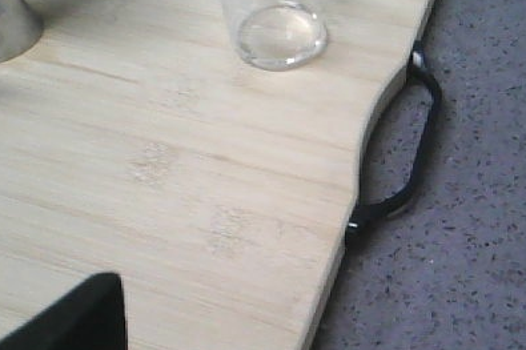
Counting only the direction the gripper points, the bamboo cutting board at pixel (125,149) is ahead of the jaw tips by 6 in.
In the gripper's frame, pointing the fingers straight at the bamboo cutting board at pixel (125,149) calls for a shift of 4 in left and 1 in down.
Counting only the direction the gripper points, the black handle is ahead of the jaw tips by 5 in.
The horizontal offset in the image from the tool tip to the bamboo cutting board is 4 in left.
